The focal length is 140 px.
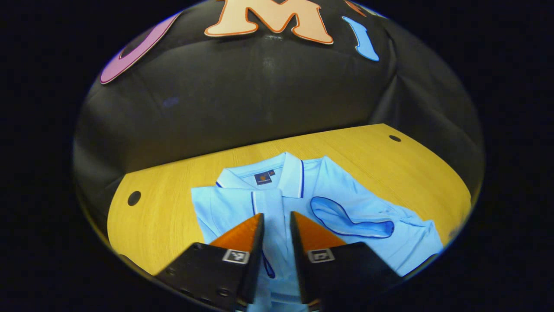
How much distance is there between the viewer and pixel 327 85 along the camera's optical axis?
318 mm

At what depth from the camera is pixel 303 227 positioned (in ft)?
0.362

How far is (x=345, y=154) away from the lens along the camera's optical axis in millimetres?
310

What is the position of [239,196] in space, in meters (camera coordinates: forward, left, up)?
(0.214, 0.063, -0.069)

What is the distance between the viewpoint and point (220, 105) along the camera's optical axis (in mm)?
266

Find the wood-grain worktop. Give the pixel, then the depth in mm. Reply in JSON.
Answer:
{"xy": [173, 208], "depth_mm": 186}

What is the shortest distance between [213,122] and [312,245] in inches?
12.39

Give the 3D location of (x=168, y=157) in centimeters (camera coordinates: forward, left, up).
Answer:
(28.5, 28.8, 0.7)

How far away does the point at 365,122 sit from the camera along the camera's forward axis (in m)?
0.459

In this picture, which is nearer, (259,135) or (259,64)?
(259,64)

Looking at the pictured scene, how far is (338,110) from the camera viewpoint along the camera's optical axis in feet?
1.262

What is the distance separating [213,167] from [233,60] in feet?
0.904

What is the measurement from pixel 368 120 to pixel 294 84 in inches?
14.90

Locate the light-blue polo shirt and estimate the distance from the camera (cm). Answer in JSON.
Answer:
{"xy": [329, 208], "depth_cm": 18.1}

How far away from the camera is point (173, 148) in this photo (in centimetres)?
27.8

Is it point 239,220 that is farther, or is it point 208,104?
point 208,104

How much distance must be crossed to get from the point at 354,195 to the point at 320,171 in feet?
0.277

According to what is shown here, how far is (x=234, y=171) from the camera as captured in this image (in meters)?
0.267

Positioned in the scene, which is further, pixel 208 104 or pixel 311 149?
pixel 311 149
